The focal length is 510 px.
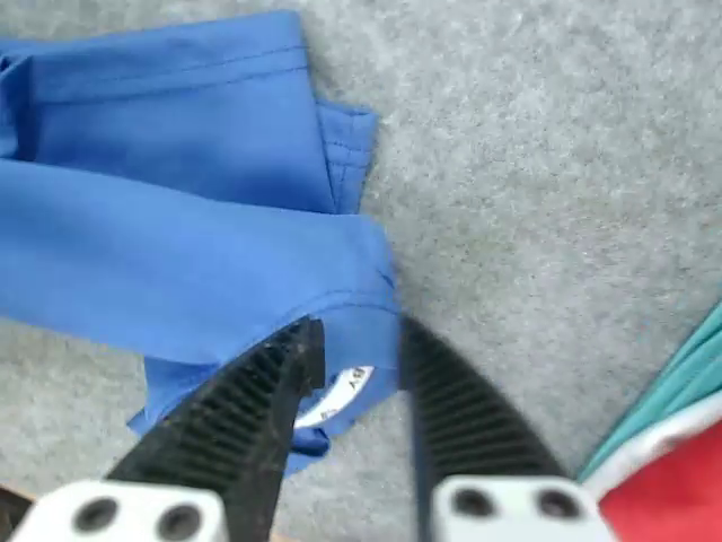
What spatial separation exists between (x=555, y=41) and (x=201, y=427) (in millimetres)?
155

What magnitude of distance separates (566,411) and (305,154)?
0.528 ft

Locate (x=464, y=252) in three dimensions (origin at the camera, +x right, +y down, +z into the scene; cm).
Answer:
(4.3, -0.5, 19.7)

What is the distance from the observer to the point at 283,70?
16.9 centimetres

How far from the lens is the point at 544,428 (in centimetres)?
23.4

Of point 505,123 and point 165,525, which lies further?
point 505,123

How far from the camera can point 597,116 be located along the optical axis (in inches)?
6.89

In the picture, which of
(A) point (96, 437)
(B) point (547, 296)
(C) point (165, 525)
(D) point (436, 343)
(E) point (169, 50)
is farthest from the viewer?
(A) point (96, 437)

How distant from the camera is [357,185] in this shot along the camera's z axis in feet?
0.61

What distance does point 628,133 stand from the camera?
177 mm

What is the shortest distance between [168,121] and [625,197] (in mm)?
163

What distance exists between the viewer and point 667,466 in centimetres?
19.1

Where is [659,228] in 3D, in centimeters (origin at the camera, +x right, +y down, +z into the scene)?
(11.4, -1.3, 19.1)

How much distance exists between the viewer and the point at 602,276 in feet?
0.66

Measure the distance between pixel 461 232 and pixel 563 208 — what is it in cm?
3.7

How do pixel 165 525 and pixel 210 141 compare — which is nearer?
pixel 165 525

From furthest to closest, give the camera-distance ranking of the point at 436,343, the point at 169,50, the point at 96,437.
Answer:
the point at 96,437 → the point at 169,50 → the point at 436,343

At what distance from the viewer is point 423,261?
19.9 cm

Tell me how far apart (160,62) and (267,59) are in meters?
0.04

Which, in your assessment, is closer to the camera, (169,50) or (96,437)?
(169,50)

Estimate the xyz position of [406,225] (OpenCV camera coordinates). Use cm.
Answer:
(2.0, -1.5, 19.3)

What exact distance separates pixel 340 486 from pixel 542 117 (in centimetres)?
19.0

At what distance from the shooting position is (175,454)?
8.6cm
